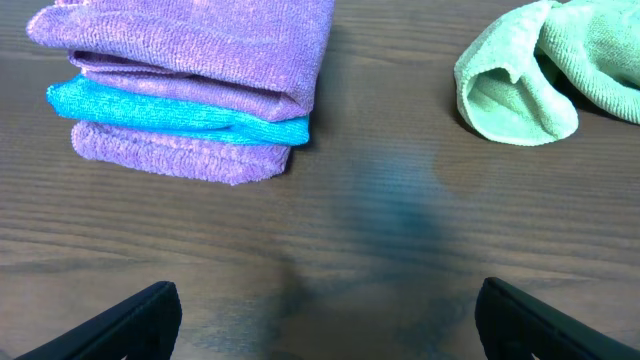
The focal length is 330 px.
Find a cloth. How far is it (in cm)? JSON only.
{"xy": [238, 48], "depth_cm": 16.4}
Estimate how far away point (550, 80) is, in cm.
25.2
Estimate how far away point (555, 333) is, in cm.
6.2
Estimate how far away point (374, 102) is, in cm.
25.8
